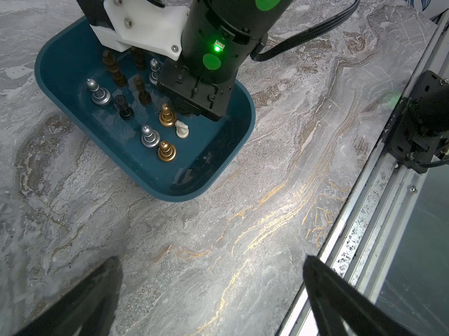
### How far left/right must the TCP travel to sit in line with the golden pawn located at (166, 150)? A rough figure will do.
62mm left

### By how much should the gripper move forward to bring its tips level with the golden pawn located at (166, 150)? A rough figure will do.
163mm

